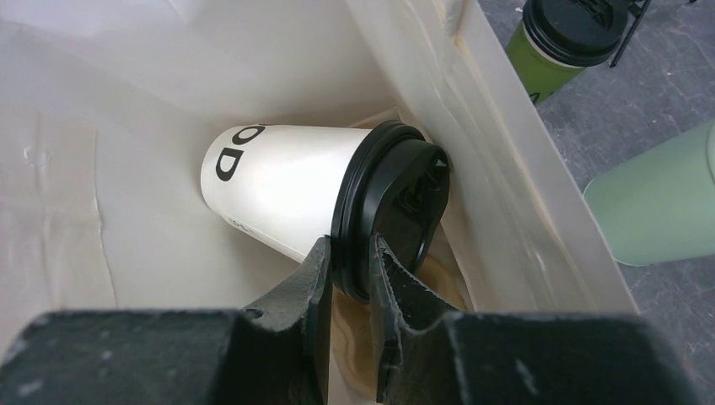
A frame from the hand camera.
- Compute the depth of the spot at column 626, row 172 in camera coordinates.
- 348 mm
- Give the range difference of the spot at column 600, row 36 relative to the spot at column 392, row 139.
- 159 mm
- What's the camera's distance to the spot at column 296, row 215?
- 158 mm
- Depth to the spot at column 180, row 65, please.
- 188 mm
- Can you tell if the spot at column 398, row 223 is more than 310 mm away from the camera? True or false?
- false
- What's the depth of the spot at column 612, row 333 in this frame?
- 33 mm
